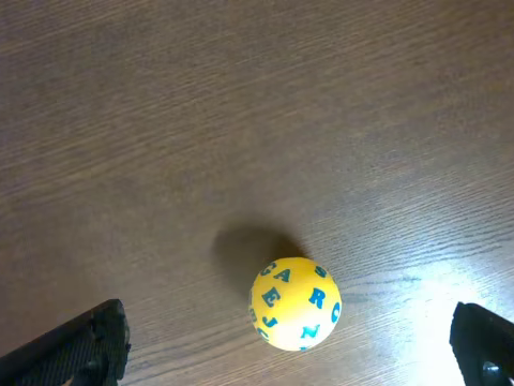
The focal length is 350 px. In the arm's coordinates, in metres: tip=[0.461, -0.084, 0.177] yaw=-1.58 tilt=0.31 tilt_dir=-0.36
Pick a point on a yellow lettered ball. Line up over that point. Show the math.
Yellow lettered ball: pixel (295, 300)
Going straight down, the gripper lands at: (269, 204)
Gap right in the image ≈ 0.013 m
Gap up in the image ≈ -0.054 m
Image right, in the arm's axes = (cos(yaw), sin(yaw)) = (cos(-1.58), sin(-1.58)) = (-0.009, -1.000)
Image up, in the arm's axes = (-sin(yaw), cos(yaw)) = (1.000, -0.009)
Move = gap right * image right + gap up * image up = 0.013 * (-0.009, -1.000) + (-0.054) * (1.000, -0.009) = (-0.054, -0.013) m
Goal = tip + move = (0.461, -0.084) + (-0.054, -0.013) = (0.407, -0.097) m
Length of the move = sqrt((-0.054)^2 + (-0.013)^2) = 0.056 m
Lined up already (within 0.02 m)? 0.056 >= 0.02, so no
